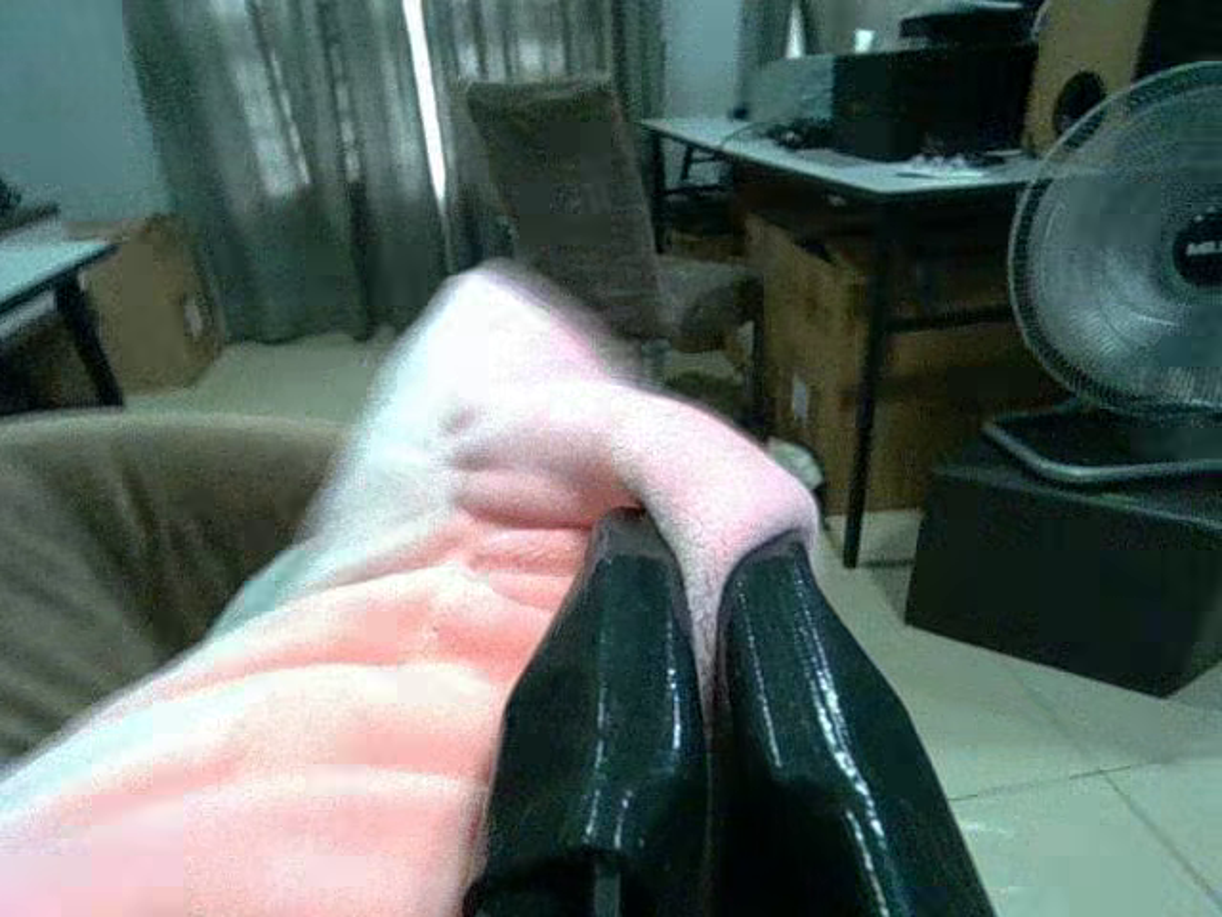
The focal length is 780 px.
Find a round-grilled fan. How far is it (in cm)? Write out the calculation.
Position in the image: (1127, 270)
Edges: (1104, 102), (1104, 480)
Span in the image = 480 − 102 = 378 px
Actual span ≈ 48.3 cm
Distance from the camera = focal length × actual span ÷ span in the image = 780 × 48.3 ÷ 378 = 99.7 cm
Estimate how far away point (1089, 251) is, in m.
1.01
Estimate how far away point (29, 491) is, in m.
0.56
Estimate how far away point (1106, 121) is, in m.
0.97
